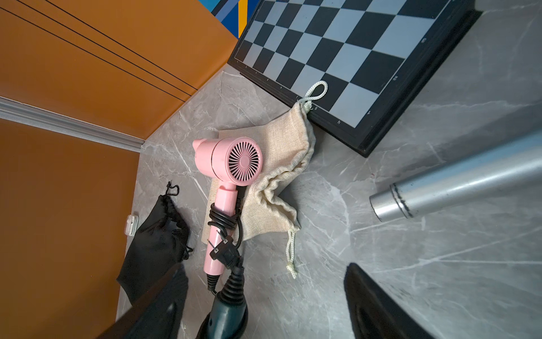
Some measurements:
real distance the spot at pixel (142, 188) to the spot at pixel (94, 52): 38.7 centimeters.
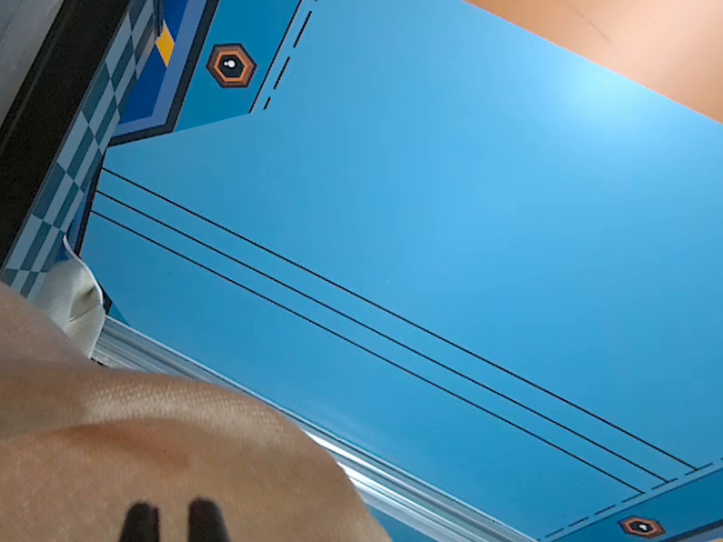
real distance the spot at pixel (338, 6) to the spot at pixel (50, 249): 29.9 centimeters.
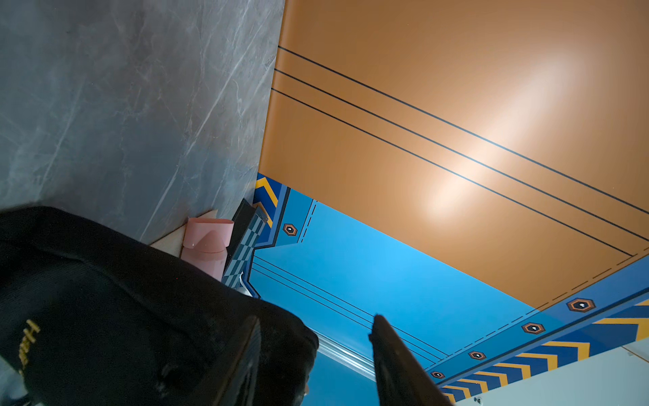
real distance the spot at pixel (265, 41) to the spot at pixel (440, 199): 43.1 centimeters.
